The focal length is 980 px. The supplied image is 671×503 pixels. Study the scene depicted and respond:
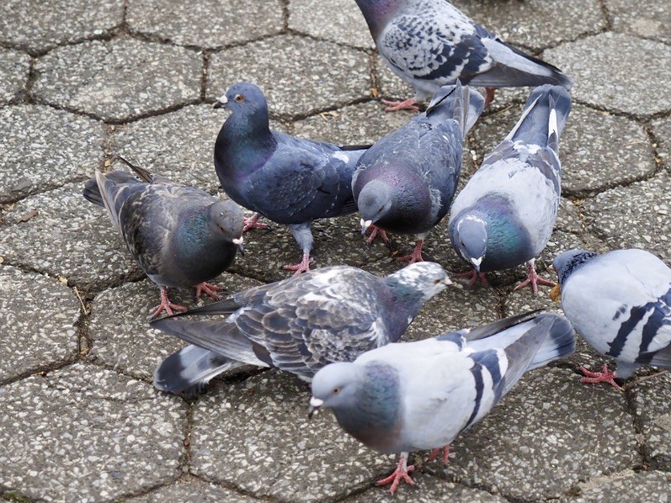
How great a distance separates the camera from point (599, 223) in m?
4.30

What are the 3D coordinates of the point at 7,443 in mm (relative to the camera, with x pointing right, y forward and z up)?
(-1110, 3330, -650)

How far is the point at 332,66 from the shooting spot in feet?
16.8

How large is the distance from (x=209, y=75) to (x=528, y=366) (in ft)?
8.17

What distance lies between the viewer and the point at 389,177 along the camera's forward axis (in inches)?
152

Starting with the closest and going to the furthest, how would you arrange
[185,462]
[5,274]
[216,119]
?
[185,462]
[5,274]
[216,119]

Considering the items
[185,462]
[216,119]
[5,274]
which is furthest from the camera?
[216,119]

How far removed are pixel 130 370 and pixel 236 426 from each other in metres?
0.49

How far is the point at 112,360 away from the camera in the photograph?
12.0 feet

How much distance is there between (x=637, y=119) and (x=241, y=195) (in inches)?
83.2

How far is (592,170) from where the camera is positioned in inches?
180

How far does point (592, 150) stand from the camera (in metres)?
4.66

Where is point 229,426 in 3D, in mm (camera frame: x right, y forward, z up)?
(-370, 3424, -609)

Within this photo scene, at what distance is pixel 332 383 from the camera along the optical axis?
9.69 feet

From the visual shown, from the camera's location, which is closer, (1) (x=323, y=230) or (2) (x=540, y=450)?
(2) (x=540, y=450)

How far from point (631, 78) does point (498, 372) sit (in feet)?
8.24

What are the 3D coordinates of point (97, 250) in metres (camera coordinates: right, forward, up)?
(-1.00, 4.11, 0.01)

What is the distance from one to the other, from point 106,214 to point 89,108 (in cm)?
76

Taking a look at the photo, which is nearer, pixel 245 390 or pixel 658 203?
pixel 245 390

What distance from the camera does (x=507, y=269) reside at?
405 centimetres

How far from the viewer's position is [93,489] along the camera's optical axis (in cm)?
321

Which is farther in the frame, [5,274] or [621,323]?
[5,274]

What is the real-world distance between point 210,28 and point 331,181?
1.72 meters
